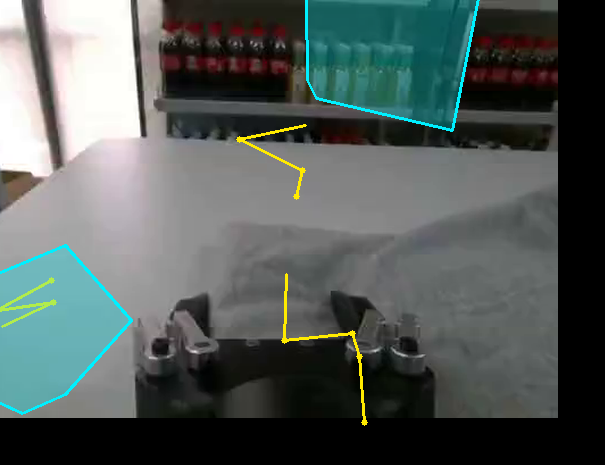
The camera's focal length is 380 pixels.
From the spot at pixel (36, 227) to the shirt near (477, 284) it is 0.35 m.
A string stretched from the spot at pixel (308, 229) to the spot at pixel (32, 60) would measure 1.95 m.
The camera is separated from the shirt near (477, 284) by 0.27 m.
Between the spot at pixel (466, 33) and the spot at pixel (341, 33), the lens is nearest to the spot at pixel (466, 33).
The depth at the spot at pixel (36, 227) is 0.30 m.
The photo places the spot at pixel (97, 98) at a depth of 1.81 m.
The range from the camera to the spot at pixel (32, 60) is 1.69 m.
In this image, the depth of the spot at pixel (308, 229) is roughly 0.33 m.
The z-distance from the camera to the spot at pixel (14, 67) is 1.73 m.
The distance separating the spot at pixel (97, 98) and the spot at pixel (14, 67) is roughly 0.42 m.
